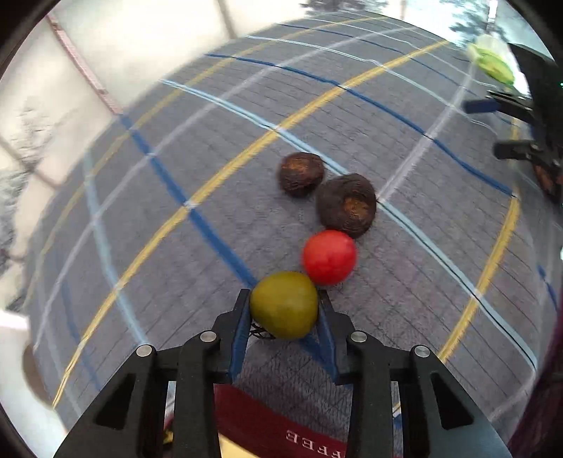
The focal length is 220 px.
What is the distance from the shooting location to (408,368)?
5.8 centimetres

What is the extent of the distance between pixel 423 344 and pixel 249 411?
0.398 ft

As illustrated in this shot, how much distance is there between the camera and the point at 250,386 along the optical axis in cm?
11.2

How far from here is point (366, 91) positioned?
19.9cm

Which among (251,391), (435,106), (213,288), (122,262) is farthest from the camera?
(435,106)

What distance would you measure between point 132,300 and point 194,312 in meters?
0.067

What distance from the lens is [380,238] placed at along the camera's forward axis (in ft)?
0.448

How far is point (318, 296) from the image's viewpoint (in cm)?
11.1

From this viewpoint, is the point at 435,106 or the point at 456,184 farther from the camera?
the point at 435,106

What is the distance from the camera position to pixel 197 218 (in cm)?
16.3

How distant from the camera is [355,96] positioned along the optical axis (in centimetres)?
19.6

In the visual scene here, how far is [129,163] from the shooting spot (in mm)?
212

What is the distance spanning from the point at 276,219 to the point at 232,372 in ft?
0.353

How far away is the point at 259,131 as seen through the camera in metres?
0.189

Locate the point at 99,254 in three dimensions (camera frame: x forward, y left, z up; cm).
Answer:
(17.0, 19.4, -2.4)

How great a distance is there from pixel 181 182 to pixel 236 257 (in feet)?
0.306

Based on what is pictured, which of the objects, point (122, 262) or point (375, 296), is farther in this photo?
point (122, 262)

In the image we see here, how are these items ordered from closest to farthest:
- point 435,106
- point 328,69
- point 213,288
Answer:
1. point 213,288
2. point 435,106
3. point 328,69

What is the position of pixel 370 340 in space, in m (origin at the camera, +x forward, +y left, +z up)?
(0.071, -0.034, -0.043)

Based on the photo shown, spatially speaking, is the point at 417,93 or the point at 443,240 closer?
the point at 443,240

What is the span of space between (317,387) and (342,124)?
0.211 metres

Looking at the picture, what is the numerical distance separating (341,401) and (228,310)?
0.096m

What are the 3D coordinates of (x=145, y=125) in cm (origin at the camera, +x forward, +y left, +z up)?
(24.0, 19.3, 15.1)
